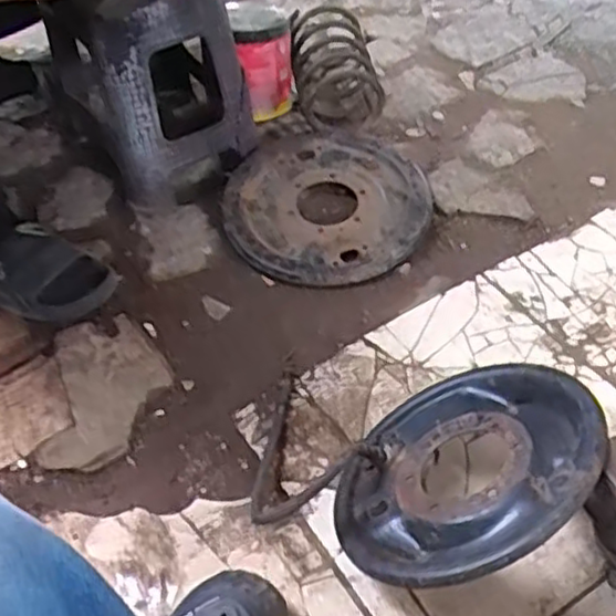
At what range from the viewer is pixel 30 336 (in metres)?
0.976

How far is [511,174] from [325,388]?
18.56 inches

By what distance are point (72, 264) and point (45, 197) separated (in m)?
0.211

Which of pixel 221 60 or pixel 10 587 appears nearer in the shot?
pixel 10 587

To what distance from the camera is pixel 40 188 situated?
3.916ft

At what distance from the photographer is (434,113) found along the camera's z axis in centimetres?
130.9

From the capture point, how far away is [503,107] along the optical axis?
4.314 ft

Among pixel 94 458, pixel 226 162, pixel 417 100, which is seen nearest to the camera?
pixel 94 458

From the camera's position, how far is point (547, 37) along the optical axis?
57.11 inches

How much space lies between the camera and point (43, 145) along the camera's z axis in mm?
1266

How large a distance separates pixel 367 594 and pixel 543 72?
103.3 centimetres

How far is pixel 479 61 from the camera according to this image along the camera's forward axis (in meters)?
1.421

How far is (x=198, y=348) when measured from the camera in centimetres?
98.2

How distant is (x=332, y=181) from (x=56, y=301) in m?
0.432

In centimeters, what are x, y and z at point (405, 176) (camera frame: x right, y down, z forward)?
(14.7, -19.9, 114.6)

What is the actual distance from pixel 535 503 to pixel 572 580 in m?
0.144

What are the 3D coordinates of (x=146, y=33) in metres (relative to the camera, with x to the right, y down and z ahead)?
(-0.200, -0.341, 0.958)

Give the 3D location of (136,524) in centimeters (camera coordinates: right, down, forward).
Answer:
(-18.1, 22.9, 81.4)

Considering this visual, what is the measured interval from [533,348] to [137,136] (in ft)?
1.989

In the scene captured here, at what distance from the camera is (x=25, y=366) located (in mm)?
947

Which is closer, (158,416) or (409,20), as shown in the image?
(158,416)

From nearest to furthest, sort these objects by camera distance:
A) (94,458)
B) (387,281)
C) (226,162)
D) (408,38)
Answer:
(94,458)
(387,281)
(226,162)
(408,38)

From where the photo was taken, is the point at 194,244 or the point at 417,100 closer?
the point at 194,244
